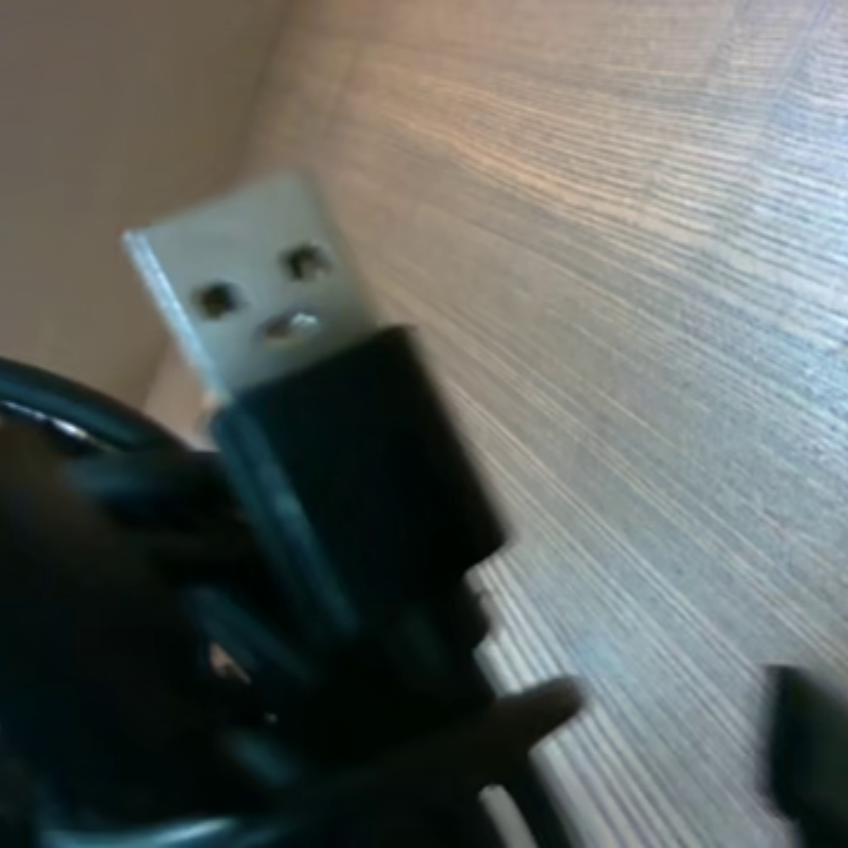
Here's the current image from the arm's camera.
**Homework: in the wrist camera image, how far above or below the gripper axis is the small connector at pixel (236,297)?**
Up: 4.8 centimeters

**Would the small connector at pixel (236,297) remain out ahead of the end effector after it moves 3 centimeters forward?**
No

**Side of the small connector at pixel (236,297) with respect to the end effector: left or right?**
Left

